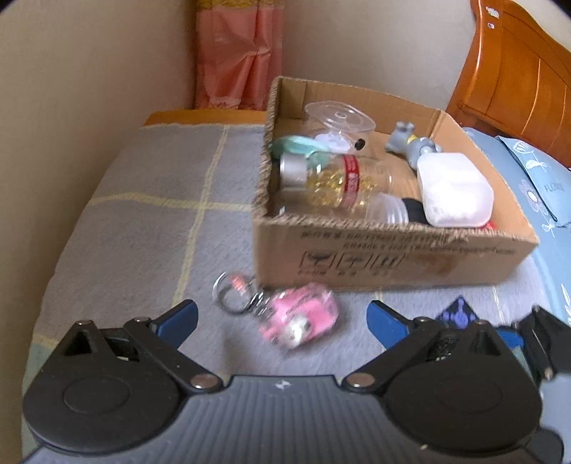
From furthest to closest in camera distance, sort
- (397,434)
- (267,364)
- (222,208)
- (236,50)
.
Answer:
(236,50), (222,208), (267,364), (397,434)

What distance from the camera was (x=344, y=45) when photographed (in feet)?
2.472

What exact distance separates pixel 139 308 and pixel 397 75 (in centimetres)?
109.6

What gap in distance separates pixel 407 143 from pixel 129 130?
43.5 cm

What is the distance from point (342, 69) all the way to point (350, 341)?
0.982 m

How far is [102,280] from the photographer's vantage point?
17.7 cm

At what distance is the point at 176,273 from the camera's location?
0.633ft

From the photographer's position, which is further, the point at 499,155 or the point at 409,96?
the point at 409,96

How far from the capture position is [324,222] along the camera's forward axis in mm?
136

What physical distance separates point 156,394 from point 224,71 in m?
0.728

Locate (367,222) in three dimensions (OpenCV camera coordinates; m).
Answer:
(0.046, -0.009, 0.139)

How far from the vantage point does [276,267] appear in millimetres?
167

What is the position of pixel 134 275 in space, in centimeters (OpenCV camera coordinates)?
(-11.7, 2.9, 18.5)

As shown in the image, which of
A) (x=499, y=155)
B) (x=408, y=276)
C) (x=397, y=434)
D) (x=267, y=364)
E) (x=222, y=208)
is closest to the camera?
(x=397, y=434)

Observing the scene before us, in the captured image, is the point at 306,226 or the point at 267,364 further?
the point at 267,364

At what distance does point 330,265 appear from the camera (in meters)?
0.166

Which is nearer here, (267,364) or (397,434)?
(397,434)

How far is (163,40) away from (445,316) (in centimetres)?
63.9

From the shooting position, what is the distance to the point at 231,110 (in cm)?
35.2

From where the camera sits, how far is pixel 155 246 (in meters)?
0.204

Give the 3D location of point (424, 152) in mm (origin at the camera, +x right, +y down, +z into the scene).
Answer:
(156, -95, 253)

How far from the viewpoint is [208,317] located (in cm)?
17.7

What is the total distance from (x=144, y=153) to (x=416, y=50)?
39.68 inches
